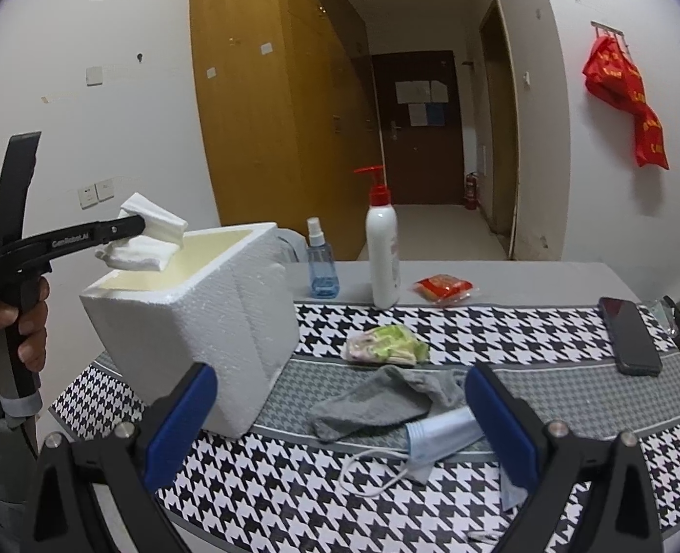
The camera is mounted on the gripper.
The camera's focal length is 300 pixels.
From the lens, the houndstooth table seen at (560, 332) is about 32 centimetres away.
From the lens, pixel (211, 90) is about 131 centimetres away.
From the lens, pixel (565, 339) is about 30 centimetres away.
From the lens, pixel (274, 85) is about 124 centimetres away.
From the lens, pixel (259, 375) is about 28 centimetres away.
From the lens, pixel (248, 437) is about 26 centimetres away.
